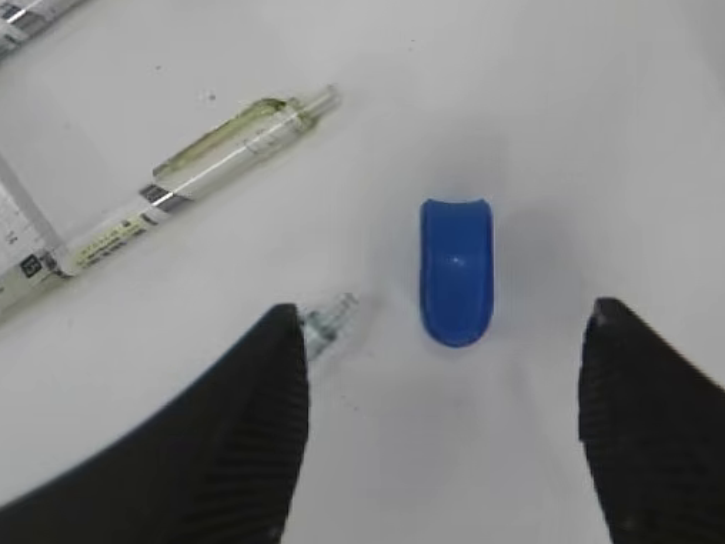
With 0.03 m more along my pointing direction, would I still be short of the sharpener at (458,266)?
yep
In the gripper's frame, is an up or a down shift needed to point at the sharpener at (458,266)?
down
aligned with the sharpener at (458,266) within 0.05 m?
yep
